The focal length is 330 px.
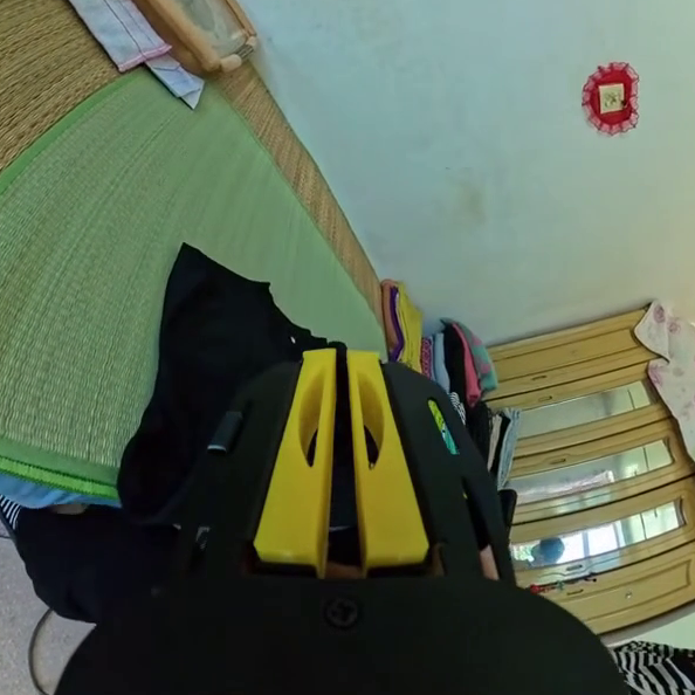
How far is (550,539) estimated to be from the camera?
207.7cm

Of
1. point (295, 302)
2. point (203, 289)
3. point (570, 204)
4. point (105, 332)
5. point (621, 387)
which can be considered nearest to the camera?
point (105, 332)

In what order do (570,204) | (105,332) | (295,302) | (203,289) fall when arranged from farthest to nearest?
(570,204) → (295,302) → (203,289) → (105,332)

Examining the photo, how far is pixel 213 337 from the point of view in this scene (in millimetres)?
574

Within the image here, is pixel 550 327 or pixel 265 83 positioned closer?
pixel 265 83

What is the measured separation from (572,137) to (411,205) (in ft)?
3.156

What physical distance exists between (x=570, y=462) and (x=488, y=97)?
2.621 meters

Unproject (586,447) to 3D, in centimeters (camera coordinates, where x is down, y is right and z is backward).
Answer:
(80.8, 200.3, -224.5)

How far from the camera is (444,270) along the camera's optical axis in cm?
216.4

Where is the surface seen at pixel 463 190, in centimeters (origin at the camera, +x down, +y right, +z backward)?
(-84.9, 62.5, -160.5)

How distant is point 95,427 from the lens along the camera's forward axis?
33.8 cm

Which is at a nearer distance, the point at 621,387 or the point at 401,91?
the point at 401,91

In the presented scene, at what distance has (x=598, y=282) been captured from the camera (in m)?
2.224

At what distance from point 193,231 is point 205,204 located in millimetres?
100

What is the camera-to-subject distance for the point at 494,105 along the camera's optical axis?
1.176 metres

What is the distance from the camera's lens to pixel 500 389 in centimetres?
273.5

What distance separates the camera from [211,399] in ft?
1.741

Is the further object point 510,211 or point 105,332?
point 510,211

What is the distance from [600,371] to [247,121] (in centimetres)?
309.9

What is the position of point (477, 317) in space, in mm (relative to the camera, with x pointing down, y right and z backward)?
(-258, 1095, -2645)

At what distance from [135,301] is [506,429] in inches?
93.04

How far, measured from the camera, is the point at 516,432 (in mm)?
2148

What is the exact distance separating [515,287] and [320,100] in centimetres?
187.3
